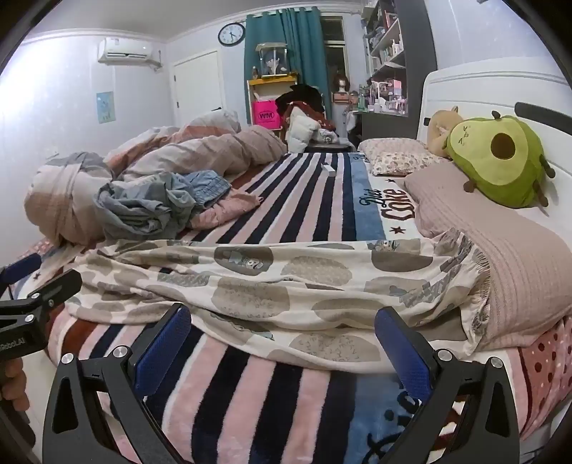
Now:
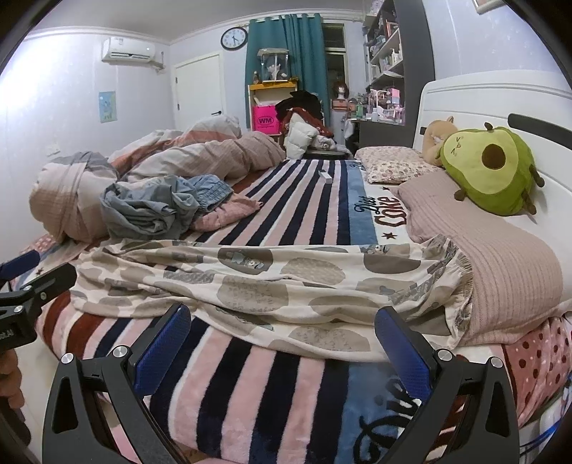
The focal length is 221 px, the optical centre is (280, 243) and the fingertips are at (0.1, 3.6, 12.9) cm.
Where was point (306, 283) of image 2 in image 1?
[309, 285]
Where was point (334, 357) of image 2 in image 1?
[340, 369]
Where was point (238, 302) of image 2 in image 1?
[235, 307]
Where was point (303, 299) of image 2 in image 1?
[306, 303]
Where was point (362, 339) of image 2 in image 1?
[371, 347]
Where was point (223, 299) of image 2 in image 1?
[219, 304]
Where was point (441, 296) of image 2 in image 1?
[457, 296]
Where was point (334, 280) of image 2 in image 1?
[340, 281]
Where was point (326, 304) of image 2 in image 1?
[332, 308]
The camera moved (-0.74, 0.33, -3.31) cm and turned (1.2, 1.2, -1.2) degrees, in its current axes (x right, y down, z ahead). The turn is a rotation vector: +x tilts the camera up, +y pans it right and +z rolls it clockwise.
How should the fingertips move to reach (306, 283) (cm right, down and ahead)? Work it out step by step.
Same point in image 1: (309, 285)
Lens distortion: small
Without the rotation = (309, 285) rotated by (-1.2, -1.2, 1.2) degrees = (303, 290)
Shift in y = 290 - 283 = 7 px, too small to triangulate
Depth: about 33.7 cm
Right of the camera: about 4.0 cm
Down from the camera: about 6.3 cm
Offset = (right, down, depth) - fingertips = (4.0, 6.3, 33.7) - (0.1, 3.6, 12.9) = (3.9, 2.7, 20.8) cm
Is that point where the fingertips would close? no
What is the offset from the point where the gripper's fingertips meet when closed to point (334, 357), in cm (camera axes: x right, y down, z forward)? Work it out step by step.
Same point in image 1: (340, 369)
Lens distortion: too large to triangulate
Depth: about 23.8 cm
Right of the camera: about 6.5 cm
Down from the camera: about 14.0 cm
Offset = (right, down, depth) - fingertips = (6.5, 14.0, 23.8) - (0.1, 3.6, 12.9) = (6.4, 10.4, 10.9) cm
Is that point where the fingertips would close? no
